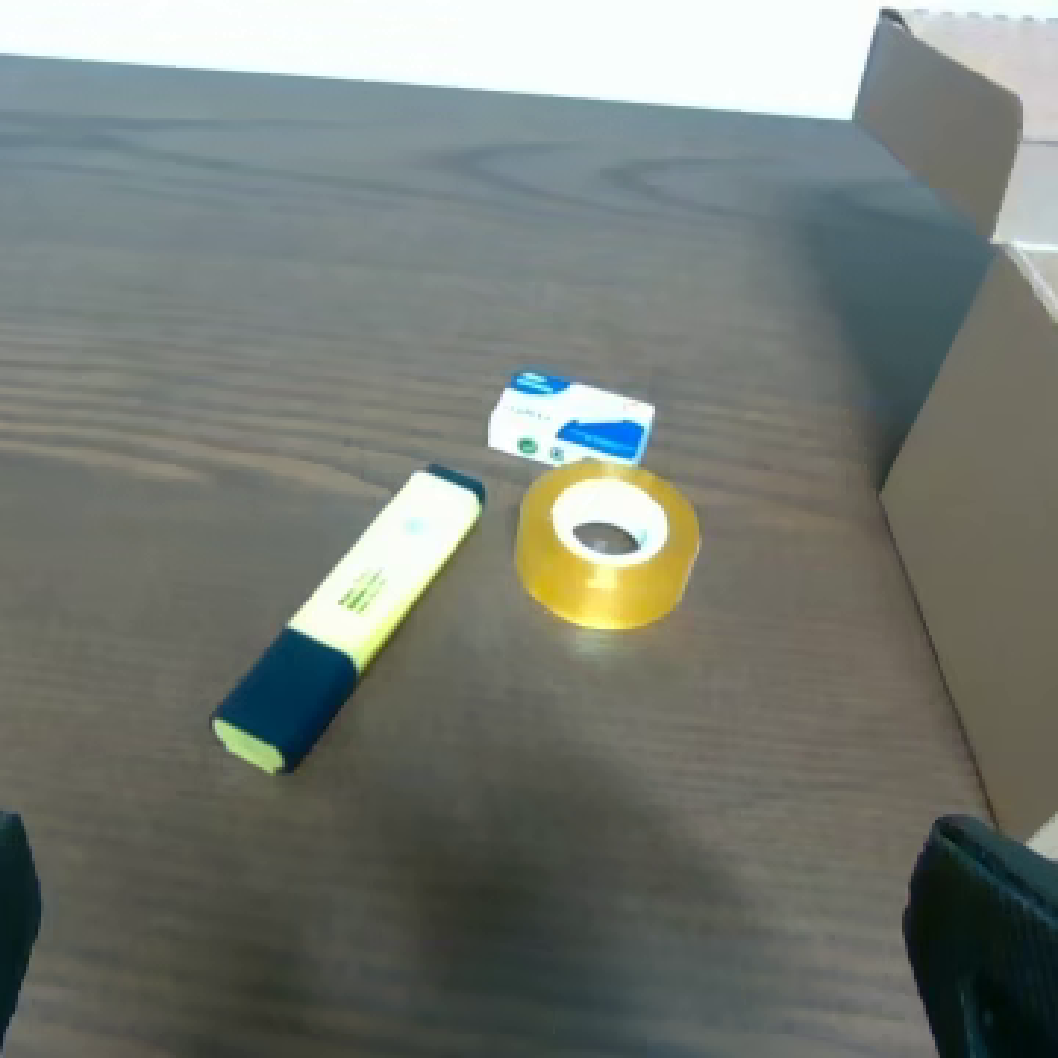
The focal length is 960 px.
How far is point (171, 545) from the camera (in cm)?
30.1
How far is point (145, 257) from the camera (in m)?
0.42
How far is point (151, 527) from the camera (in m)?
0.31
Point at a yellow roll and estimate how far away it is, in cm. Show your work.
Position in the image: (598, 589)
Endpoints: (518, 545), (697, 545)
Size in pixels = 697 - 518 = 179 px
Real size ~ 5.4 cm
Depth = focal length * real size / size in pixels = 960 * 5.4 / 179 = 29.0 cm
